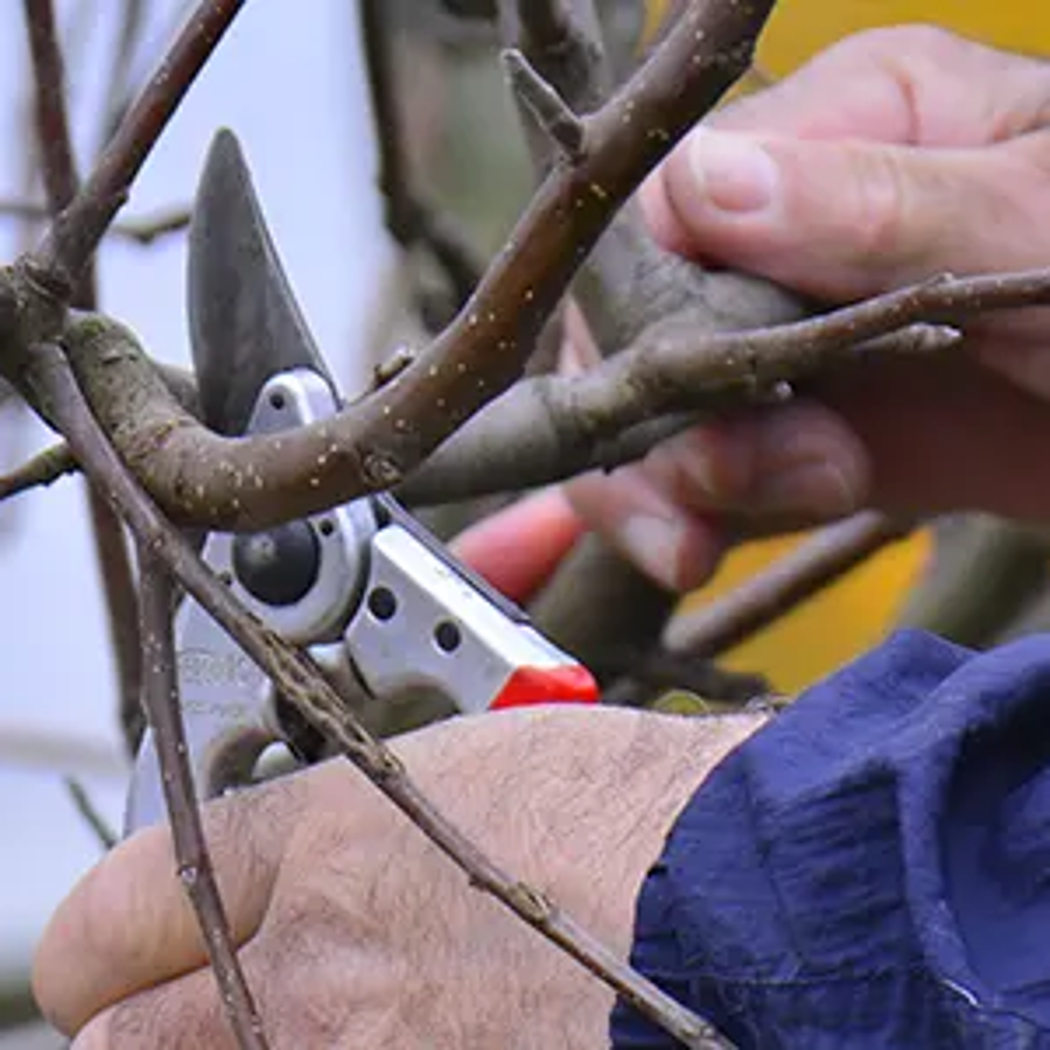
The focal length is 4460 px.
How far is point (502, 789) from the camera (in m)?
0.738
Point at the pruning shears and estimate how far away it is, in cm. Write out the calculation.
Position in the image: (320, 558)
Endpoints: (215, 138), (376, 733)
Apparent size = sqrt((376 - 215)^2 + (733 - 138)^2) = 616 px
Real size: about 10.8 cm
Distance from the camera = focal length * real size / apparent size = 4460 * 10.8 / 616 = 78.2 cm
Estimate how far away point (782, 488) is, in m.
0.922
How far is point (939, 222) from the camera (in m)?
0.891
